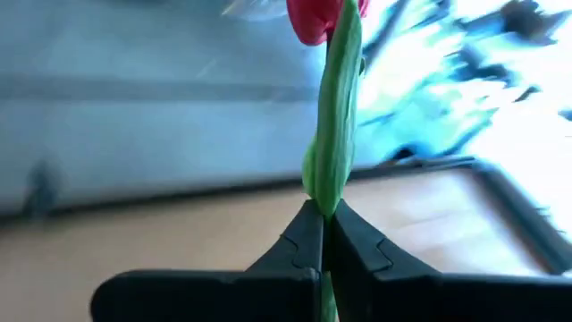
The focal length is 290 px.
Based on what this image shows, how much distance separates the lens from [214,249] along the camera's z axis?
14.25 inches

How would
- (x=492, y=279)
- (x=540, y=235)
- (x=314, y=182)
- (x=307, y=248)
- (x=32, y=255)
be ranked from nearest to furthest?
1. (x=492, y=279)
2. (x=307, y=248)
3. (x=314, y=182)
4. (x=32, y=255)
5. (x=540, y=235)

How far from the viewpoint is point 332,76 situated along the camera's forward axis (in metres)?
0.09

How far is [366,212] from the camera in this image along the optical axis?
0.49 meters

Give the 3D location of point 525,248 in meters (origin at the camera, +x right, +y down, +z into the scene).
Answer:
(0.482, 0.172, 0.583)

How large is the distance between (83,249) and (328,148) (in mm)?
336

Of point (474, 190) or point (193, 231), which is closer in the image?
point (193, 231)

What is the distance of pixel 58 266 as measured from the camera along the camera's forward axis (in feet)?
0.97

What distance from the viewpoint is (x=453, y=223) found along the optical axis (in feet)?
1.81

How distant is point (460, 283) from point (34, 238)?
1.310 feet

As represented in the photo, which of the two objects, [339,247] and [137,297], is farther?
[339,247]

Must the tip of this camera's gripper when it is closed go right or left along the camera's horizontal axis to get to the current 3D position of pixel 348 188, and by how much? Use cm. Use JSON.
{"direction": "right", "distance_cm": 9.4}

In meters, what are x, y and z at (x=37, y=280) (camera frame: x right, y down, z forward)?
(-0.248, 0.115, 0.282)

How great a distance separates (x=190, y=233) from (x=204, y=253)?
32 mm

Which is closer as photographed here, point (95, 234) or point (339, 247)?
point (339, 247)

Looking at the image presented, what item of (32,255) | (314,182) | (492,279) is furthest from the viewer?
(32,255)

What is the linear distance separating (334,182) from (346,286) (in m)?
0.04

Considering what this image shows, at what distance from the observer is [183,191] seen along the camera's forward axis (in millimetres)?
385

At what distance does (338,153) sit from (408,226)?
18.43 inches

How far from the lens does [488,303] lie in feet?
0.12

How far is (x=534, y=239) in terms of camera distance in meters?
0.60

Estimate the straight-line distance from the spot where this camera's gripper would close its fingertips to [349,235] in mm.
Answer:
35

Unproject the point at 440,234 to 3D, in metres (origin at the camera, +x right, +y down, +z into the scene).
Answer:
(0.274, 0.128, 0.520)

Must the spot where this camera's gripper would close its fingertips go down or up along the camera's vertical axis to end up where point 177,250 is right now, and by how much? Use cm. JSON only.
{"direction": "down", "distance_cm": 8.5}

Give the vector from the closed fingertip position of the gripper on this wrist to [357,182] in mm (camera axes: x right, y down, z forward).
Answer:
(114, 14, 419)

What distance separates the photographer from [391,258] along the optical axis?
0.210ft

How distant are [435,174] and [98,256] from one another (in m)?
0.62
